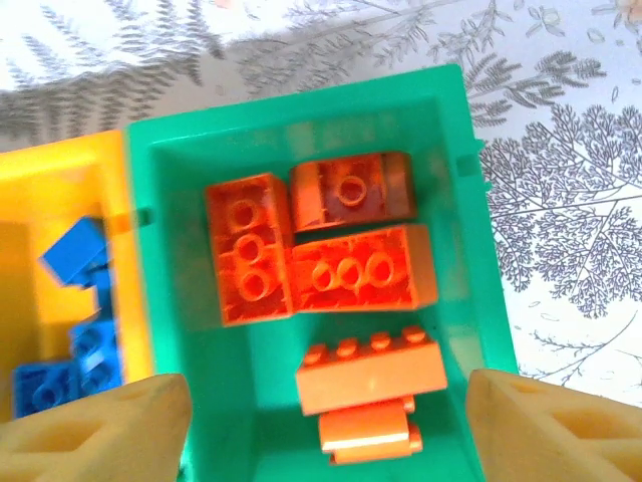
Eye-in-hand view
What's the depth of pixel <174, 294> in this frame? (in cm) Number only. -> 13.7
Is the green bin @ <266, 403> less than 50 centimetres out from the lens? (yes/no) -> Yes
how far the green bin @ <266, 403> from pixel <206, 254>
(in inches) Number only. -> 3.5
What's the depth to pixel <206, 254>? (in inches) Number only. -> 6.7
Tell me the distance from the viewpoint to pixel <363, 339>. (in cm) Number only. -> 20.2
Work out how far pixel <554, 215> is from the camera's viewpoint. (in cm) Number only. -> 19.8
